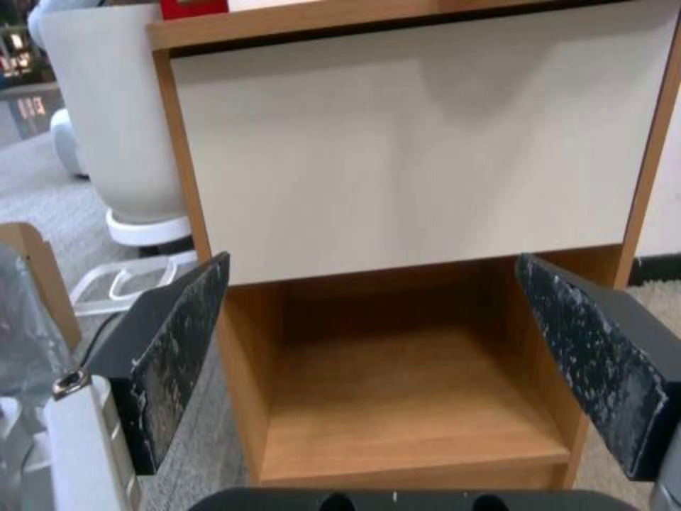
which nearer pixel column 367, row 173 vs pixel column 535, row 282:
pixel column 535, row 282
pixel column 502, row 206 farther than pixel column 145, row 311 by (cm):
19.7
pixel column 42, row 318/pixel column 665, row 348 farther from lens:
pixel column 42, row 318
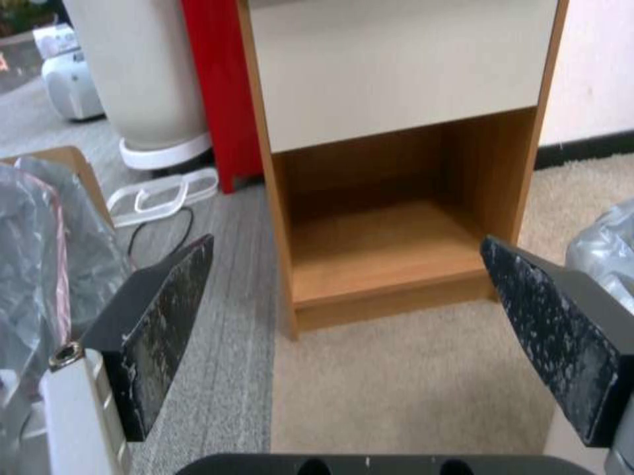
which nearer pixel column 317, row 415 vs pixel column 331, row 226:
pixel column 317, row 415
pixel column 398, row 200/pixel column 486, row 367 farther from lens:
pixel column 398, row 200
